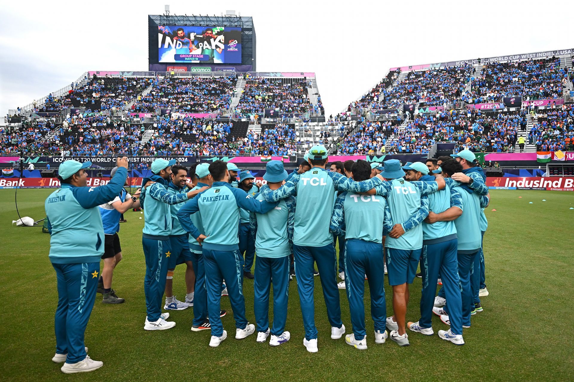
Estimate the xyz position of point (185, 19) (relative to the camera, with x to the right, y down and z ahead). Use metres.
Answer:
(-15.98, -27.10, 55.84)

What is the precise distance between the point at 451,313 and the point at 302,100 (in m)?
46.9

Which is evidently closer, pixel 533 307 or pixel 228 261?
pixel 228 261

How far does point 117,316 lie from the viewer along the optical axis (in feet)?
17.5

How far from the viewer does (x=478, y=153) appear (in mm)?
29578

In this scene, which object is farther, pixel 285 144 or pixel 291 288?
pixel 285 144

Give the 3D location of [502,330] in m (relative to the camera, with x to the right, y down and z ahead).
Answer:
(2.88, 1.87, 4.72)

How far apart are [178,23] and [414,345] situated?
61584 mm

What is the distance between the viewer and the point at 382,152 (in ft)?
107

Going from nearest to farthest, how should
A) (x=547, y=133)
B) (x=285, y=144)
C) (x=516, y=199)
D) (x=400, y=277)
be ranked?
(x=400, y=277) < (x=516, y=199) < (x=547, y=133) < (x=285, y=144)

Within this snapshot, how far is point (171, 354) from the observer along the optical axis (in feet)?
13.9

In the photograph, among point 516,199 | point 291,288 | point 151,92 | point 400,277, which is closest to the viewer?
point 400,277

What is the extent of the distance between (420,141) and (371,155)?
15.7ft

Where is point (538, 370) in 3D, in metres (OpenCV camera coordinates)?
(2.70, 1.93, 3.79)

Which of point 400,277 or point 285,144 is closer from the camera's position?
point 400,277

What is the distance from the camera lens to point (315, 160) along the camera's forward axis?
4.41m

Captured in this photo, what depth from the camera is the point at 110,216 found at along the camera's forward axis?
598cm

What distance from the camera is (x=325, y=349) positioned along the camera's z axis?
4301 mm

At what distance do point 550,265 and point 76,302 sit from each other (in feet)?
28.7

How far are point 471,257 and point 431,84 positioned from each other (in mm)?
46578

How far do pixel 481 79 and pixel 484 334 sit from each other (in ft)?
155

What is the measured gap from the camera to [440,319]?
204 inches

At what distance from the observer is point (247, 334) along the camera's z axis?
4.68m
